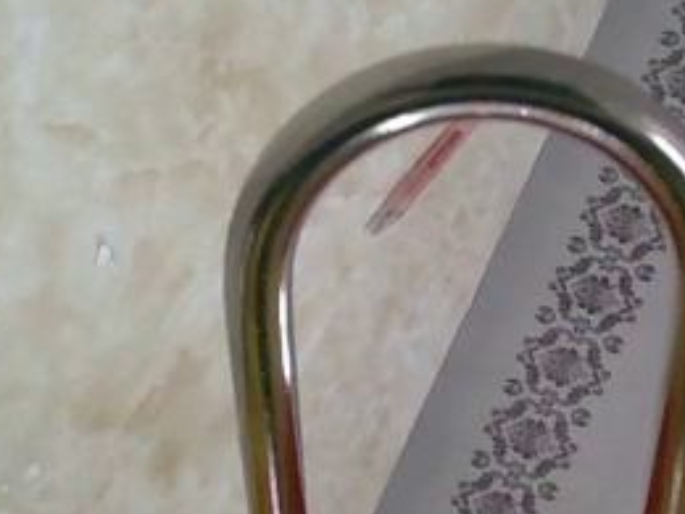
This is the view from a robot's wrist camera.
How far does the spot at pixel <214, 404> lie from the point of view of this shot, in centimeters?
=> 42.9cm
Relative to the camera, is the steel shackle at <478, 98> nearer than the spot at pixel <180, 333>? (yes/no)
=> yes
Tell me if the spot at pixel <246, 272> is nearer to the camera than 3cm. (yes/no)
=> no
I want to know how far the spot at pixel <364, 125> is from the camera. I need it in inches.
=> 2.5in
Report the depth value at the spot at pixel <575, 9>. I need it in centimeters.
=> 68.6cm
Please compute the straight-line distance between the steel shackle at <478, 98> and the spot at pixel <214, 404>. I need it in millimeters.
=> 379mm
